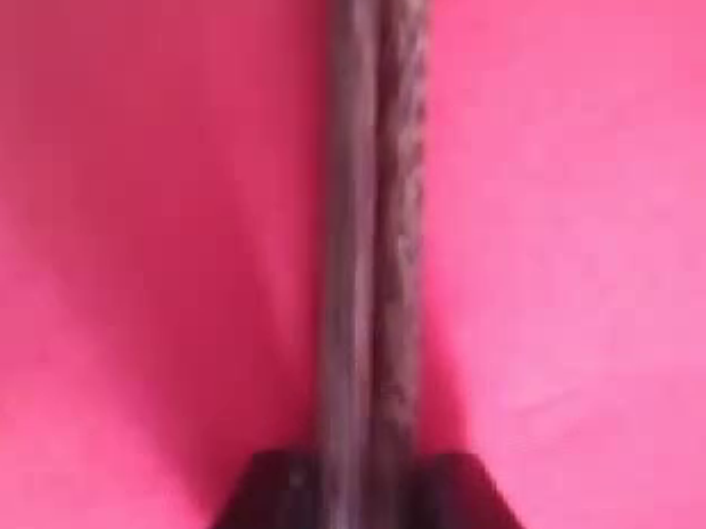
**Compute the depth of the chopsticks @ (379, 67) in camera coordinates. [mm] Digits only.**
108

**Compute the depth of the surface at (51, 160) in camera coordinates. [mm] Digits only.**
110

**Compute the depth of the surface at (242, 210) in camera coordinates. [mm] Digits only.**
110

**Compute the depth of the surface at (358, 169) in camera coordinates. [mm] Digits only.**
108

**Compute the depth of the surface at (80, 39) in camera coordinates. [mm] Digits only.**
108

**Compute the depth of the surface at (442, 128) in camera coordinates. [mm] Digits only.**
114

